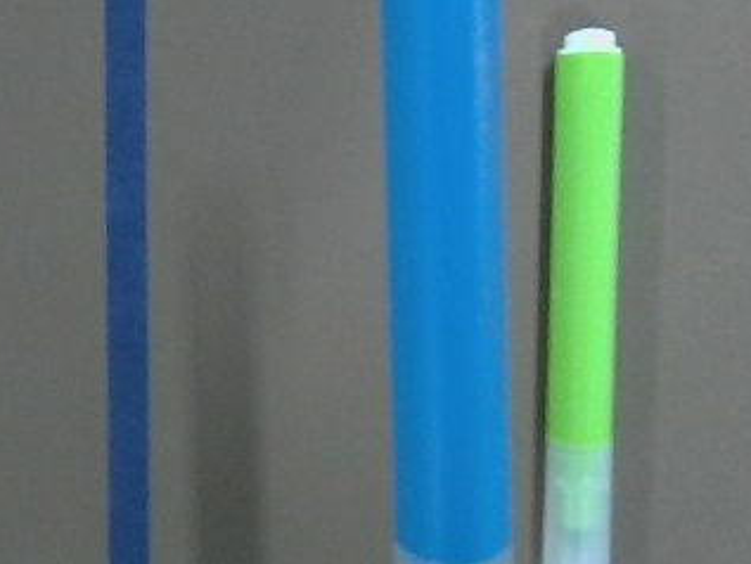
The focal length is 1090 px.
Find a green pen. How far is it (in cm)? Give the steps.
Position in the image: (588, 62)
Edges: (548, 312), (614, 314)
Apparent size = sqrt((614 - 548)^2 + (314 - 312)^2) = 66 px
Physical size ≈ 1.5 cm
Depth = focal length * physical size / apparent size = 1090 * 1.5 / 66 = 24.8 cm
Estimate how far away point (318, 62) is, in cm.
26.5
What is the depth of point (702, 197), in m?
0.264
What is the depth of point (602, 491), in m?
0.254
